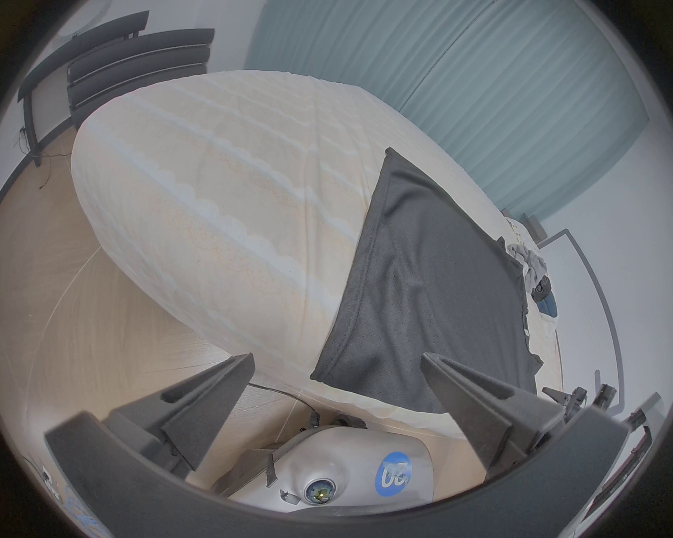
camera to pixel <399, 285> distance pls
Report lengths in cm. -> 17.5 centimetres
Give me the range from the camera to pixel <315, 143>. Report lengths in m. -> 0.222 metres
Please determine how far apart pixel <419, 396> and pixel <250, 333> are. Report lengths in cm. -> 16.6 centimetres
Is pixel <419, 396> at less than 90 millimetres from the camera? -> no
